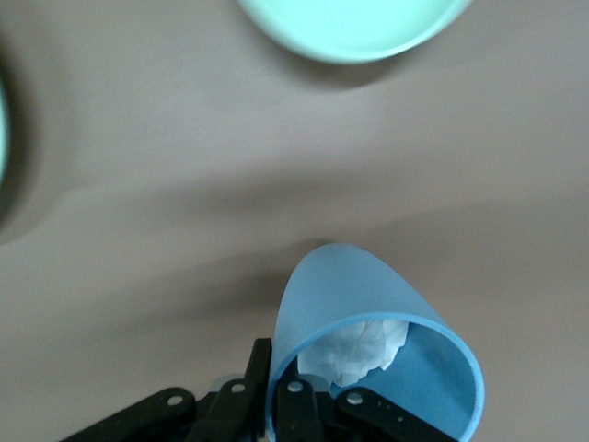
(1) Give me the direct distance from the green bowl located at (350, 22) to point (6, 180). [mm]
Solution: approx. 247 mm
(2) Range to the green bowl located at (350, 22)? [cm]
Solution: approx. 21.7 cm
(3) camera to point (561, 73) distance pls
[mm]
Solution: approx. 247 mm
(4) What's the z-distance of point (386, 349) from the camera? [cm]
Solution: approx. 18.5 cm
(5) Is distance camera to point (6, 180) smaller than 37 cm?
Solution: yes
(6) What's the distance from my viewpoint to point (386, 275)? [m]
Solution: approx. 0.167 m
